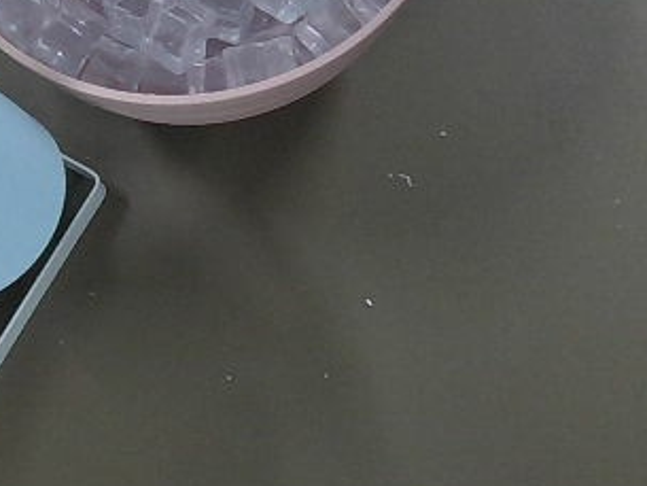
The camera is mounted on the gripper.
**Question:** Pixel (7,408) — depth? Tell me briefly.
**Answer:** Estimated at 39.4 centimeters.

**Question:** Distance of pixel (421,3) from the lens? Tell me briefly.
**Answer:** It's roughly 44.3 centimeters from the lens.

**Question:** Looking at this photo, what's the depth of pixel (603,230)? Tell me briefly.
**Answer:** It's roughly 41.7 centimeters from the lens.

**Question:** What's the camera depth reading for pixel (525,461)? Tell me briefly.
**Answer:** Roughly 39.3 centimeters.

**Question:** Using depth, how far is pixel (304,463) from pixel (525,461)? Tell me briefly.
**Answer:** It's about 8.4 centimeters.

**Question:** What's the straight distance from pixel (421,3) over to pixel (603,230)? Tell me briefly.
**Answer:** Approximately 12.6 centimeters.

